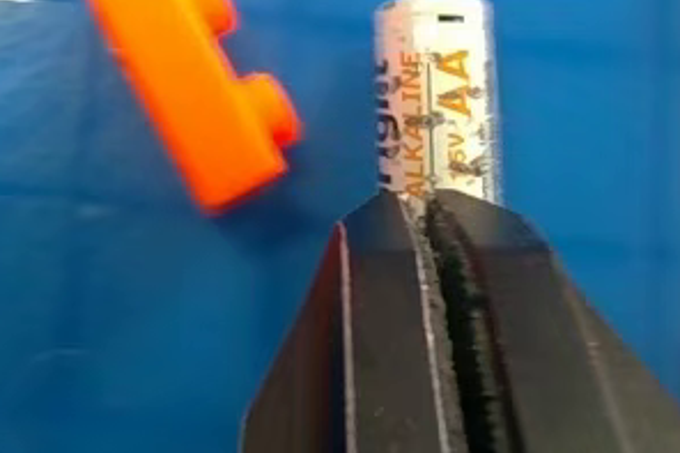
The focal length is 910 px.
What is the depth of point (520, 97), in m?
0.123
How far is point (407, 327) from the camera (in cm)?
7.1
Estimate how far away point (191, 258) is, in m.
0.115
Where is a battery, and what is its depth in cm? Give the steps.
Position in the image: (437, 106)
Edge pixels: (378, 100), (493, 96)
Size in the image = sqrt((493 - 378)^2 + (100 - 96)^2) = 115 px
Physical size: about 1.3 cm
Distance from the camera = focal length * physical size / size in the image = 910 * 1.3 / 115 = 10.3 cm
